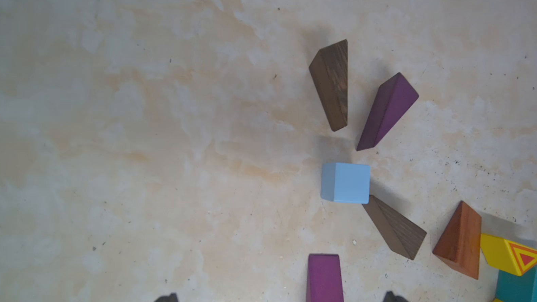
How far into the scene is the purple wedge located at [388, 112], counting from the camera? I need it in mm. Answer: 185 millimetres
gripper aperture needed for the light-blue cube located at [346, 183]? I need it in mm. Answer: 38 millimetres
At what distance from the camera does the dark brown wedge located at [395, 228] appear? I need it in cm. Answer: 18.6 centimetres
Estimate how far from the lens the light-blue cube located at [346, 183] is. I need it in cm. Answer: 17.9 centimetres
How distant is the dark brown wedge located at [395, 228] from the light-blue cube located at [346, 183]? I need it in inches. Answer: 2.2 inches
